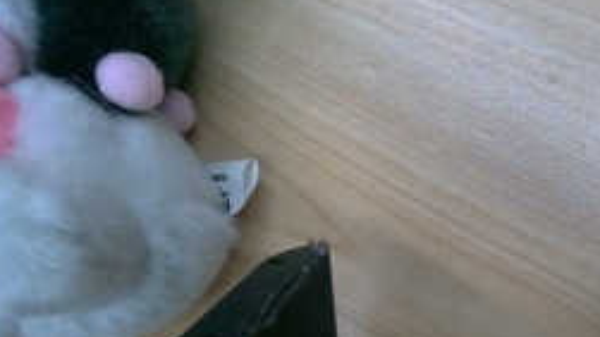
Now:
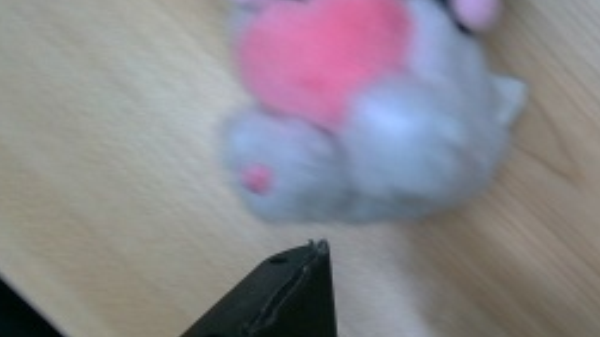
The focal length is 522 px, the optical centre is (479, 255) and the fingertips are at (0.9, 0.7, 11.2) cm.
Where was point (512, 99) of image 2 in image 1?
[243, 179]
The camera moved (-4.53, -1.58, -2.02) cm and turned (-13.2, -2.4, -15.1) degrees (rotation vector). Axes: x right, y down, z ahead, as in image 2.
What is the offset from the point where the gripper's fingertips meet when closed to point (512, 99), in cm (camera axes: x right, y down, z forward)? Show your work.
Match in image 1: (243, 179)
Lens distortion: small
Corrected for the turn = (243, 179) rotated by (13.2, 2.4, 15.1) degrees = (298, -8)
Disparity in x = 298 - 512 = -214 px
Pixels from centre = 298 - 479 = -181 px
Depth = (focal length * move right - pixels from centre * move ahead) / disparity = (522 * (-4.53) - (-181) * (-2.02)) / (-214) = (-2364.66 - 365.62) / (-214) = -2730.28 / (-214) = 12.8 cm
Right of the camera = (x - centre x) * depth / focal length = (512 - 479) * 12.8 / 522 = 0.8 cm
Down from the camera = (y - centre y) * depth / focal length = (99 - 255) * 12.8 / 522 = -3.8 cm
From the fingertips = (right, down, depth) - fingertips = (0.8, -3.8, 12.8) - (0.9, 0.7, 11.2) = (-0.1, -4.5, 1.6) cm
Is that point where the fingertips would close? no
